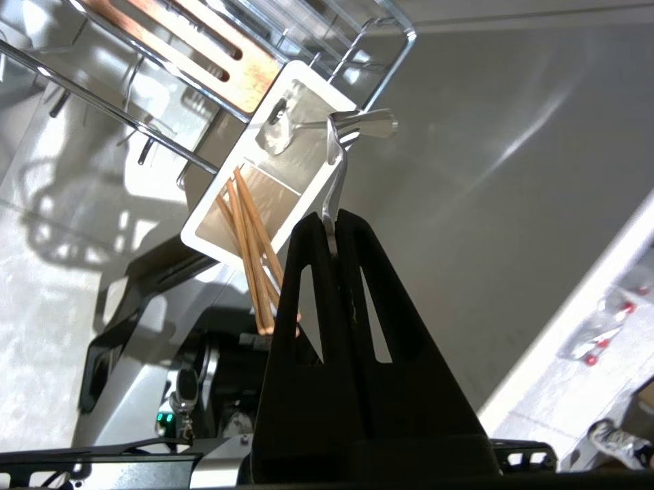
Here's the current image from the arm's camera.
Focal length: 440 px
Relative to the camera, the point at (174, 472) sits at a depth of 17.1 in.
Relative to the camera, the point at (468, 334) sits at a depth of 10.2 in.
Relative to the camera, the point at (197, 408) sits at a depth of 30.6 in.
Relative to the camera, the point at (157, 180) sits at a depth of 34.9 in.
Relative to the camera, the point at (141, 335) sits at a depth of 28.9 in.
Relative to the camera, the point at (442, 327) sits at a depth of 10.9 in.
